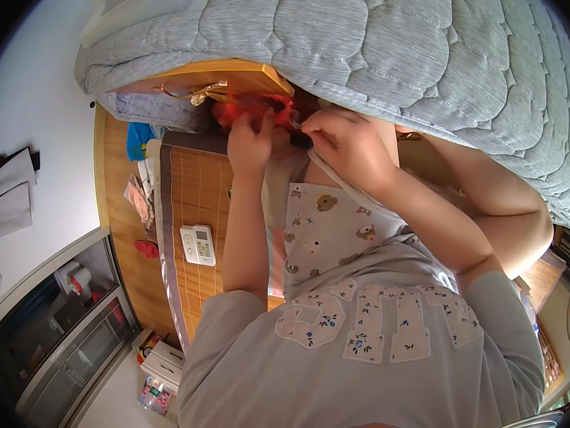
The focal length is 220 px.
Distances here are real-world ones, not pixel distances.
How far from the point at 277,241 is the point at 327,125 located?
1.061ft

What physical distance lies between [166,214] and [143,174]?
1.930 ft

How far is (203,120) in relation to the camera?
1.666 feet

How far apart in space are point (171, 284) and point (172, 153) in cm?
49.0

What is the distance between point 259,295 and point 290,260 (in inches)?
3.84

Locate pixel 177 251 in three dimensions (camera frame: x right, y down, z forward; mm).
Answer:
(-354, 120, 648)

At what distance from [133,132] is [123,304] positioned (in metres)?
1.481

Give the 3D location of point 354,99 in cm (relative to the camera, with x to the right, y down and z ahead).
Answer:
(7.4, -12.6, 20.6)

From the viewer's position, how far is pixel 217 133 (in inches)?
22.01

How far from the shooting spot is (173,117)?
0.414m

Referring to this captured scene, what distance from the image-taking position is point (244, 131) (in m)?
0.351

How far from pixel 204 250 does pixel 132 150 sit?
2.463 feet

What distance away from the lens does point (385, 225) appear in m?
0.363

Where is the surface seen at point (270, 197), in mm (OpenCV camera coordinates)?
(-30, -35, 462)

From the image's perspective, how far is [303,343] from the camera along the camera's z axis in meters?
0.211

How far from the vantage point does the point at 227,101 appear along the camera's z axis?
0.293 m

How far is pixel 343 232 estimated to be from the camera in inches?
14.27

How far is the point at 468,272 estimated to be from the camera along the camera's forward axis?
0.242m
